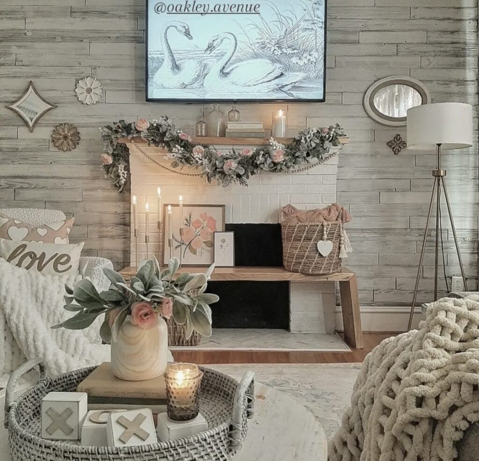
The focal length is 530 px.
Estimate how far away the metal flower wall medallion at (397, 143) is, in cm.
393.4
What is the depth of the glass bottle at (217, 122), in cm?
382.2
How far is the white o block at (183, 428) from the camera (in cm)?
112.7
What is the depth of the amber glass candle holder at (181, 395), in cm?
116.4
